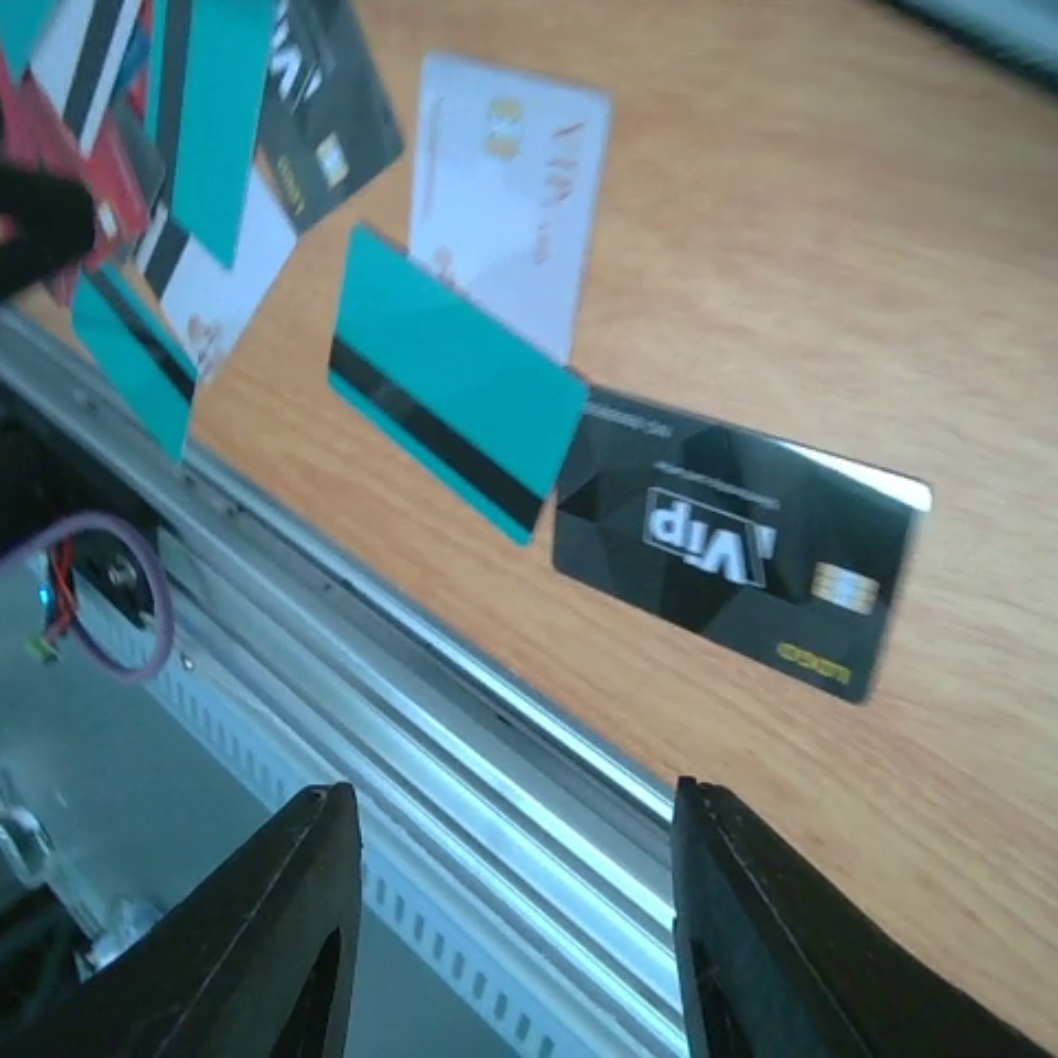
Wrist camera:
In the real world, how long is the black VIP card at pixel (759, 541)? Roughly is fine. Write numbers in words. eight centimetres
